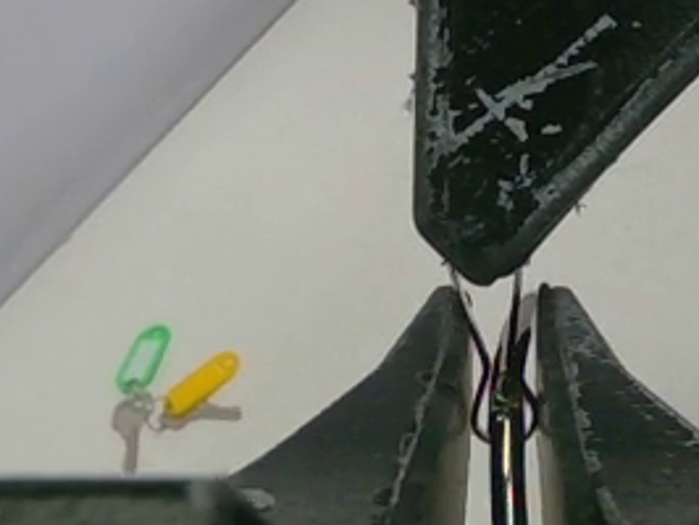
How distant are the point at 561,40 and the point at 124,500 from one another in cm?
9.3

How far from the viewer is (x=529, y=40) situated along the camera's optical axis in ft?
0.389

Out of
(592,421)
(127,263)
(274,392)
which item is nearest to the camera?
(592,421)

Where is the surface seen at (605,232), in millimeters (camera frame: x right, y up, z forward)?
(139, 16, 547)

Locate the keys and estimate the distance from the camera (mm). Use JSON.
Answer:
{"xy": [201, 387], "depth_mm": 602}

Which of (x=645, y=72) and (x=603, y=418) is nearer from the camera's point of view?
(x=603, y=418)

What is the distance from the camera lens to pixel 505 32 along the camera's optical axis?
119 mm

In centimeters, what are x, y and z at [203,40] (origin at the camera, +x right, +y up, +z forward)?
(-11.5, 18.0, 84.7)

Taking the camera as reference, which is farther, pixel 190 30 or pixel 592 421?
pixel 190 30

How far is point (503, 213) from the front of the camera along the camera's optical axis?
122 mm

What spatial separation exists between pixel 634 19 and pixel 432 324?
0.044 m

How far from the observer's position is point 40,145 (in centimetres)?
77.2

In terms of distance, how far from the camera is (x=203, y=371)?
1.997ft

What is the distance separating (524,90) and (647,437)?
4.8 centimetres

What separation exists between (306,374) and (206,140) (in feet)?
0.881

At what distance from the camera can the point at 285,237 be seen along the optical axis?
0.667 m

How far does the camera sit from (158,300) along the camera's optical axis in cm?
68.0

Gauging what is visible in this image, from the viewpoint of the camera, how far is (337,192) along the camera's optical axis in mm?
671
